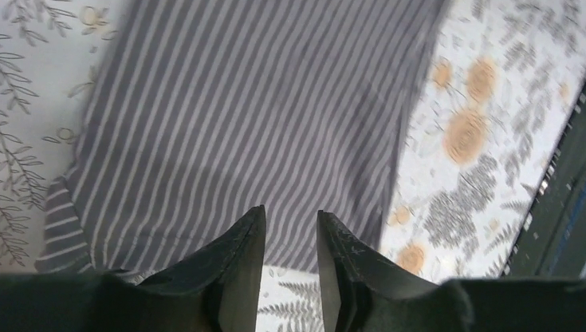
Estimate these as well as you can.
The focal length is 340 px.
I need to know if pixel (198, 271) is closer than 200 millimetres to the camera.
yes

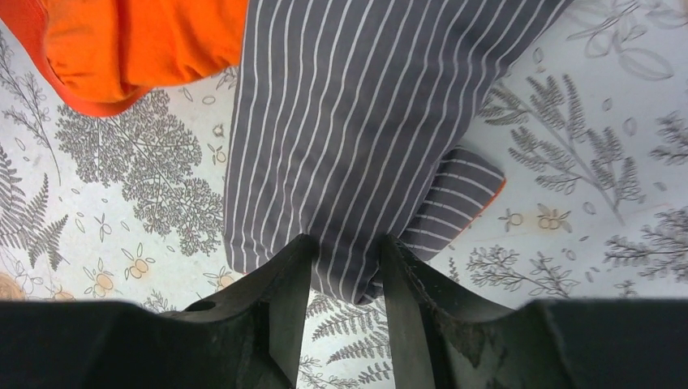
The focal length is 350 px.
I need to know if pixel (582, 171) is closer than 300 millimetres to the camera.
yes

